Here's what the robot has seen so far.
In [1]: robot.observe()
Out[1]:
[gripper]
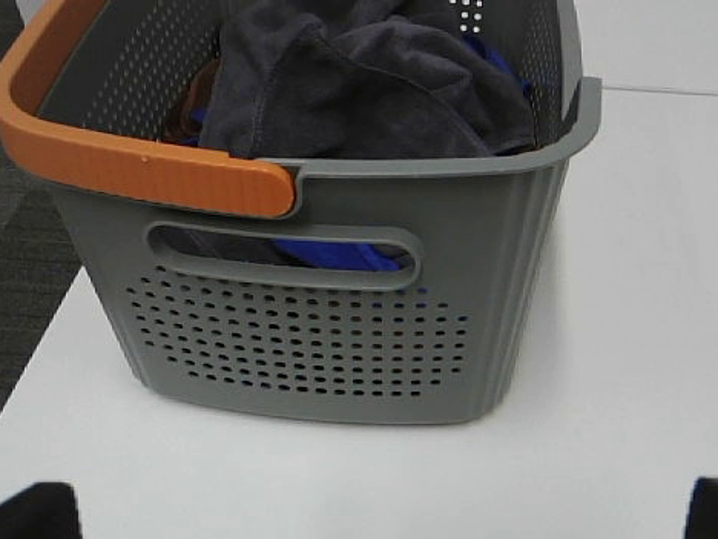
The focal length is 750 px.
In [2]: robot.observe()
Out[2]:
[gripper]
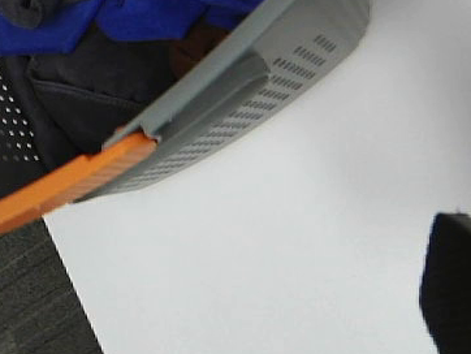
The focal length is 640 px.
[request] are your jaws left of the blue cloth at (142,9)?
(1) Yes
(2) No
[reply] (2) No
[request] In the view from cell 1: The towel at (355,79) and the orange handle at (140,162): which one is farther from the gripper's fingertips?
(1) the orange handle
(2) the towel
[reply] (2) the towel
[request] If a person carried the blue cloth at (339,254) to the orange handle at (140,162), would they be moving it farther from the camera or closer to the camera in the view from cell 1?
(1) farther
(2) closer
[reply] (2) closer
